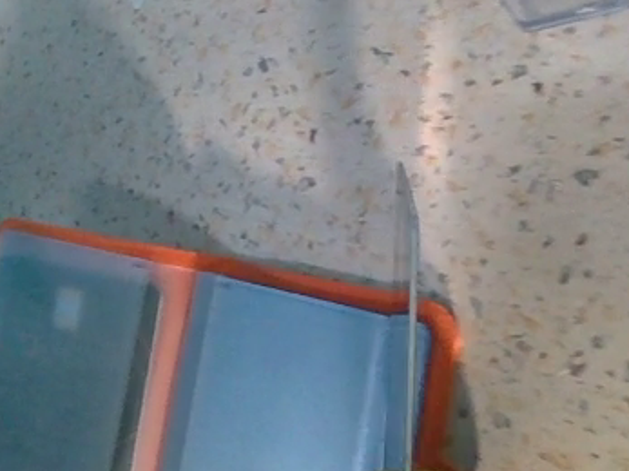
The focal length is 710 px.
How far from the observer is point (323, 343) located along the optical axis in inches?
6.12

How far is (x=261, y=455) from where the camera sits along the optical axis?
15.9 cm

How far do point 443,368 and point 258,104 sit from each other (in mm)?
90

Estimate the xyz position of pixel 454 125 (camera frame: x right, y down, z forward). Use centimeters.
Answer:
(2.9, -2.3, 14.8)

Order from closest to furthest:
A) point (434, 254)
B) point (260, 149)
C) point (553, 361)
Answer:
point (553, 361)
point (434, 254)
point (260, 149)

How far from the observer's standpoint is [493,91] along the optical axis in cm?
14.2

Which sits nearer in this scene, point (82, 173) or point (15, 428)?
point (15, 428)

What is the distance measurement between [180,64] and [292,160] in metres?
0.061

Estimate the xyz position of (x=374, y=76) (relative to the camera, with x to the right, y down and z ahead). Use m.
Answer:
(0.014, -0.037, 0.165)

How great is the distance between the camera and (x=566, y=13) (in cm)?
13.3

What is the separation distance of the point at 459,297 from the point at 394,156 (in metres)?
0.036

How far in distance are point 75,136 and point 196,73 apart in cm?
6.6

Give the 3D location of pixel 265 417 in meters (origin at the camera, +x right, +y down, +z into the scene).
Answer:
(-0.011, 0.041, 0.160)

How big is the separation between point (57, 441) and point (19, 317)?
36 mm

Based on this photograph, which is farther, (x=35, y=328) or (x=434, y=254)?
(x=35, y=328)

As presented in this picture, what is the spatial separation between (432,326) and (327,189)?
0.046m

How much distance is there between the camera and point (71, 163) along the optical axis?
0.834 feet

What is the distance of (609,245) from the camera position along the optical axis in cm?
12.1

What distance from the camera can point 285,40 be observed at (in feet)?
0.616

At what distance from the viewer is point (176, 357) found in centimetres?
17.7

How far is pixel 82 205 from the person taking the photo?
246 mm

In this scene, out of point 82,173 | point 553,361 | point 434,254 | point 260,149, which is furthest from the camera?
point 82,173

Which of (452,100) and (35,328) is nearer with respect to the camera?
(452,100)
